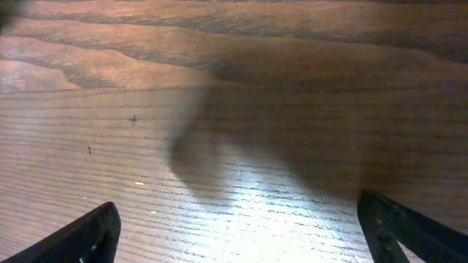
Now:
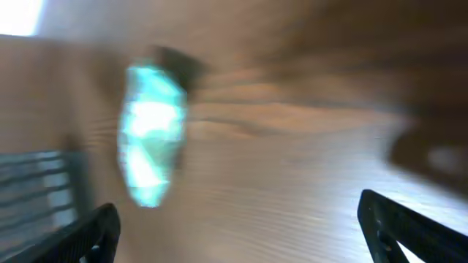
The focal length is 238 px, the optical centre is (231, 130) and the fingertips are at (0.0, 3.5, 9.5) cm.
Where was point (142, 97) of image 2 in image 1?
out of view
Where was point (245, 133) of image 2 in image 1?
[70, 82]
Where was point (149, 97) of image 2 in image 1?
out of view
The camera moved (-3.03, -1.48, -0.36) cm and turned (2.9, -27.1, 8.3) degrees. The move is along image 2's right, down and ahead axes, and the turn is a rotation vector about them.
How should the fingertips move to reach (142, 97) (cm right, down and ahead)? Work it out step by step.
Same point in image 1: out of view, so can't triangulate
Depth ≈ 19.1 cm
Right of the camera = (x - centre x) · depth / focal length = (142 - 231) · 19.1 / 238 = -7.1 cm
Down from the camera = (y - centre y) · depth / focal length = (97 - 130) · 19.1 / 238 = -2.6 cm
Offset = (right, down, depth) - fingertips = (-7.1, -2.6, 19.1) - (0.0, 3.5, 9.5) = (-7.1, -6.1, 9.6) cm
Would the fingertips close on that exact spot? no
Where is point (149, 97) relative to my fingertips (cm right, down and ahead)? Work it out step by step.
Same point in image 1: out of view, so can't triangulate
Depth ≈ 18.7 cm
Right of the camera = (x - centre x) · depth / focal length = (149 - 231) · 18.7 / 238 = -6.4 cm
Down from the camera = (y - centre y) · depth / focal length = (97 - 130) · 18.7 / 238 = -2.6 cm
Offset = (right, down, depth) - fingertips = (-6.4, -2.6, 18.7) - (0.0, 3.5, 9.5) = (-6.4, -6.1, 9.2) cm
Would the fingertips close on that exact spot? no
